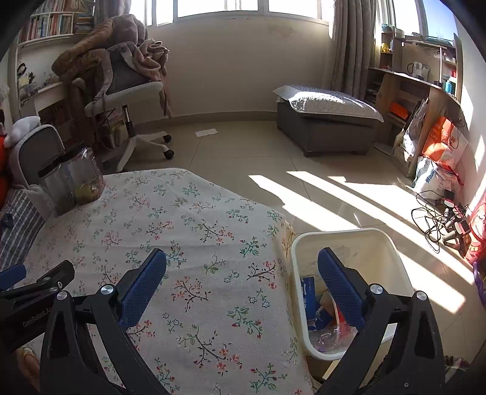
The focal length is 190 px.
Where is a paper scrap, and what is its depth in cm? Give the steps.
Location: (206, 132)
Endpoints: (195, 134), (217, 130)
Size in the image = √((217 - 195)² + (134 - 130)²) = 22 px
True size ≈ 17.1 cm
Depth = focal length × true size / size in the image = 190 × 17.1 / 22 = 147.7 cm
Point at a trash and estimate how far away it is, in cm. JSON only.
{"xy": [326, 329], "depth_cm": 30.2}
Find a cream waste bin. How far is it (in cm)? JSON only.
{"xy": [391, 252], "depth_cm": 26.4}
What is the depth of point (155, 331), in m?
0.18
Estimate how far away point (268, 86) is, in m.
1.45
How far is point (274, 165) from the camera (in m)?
0.99
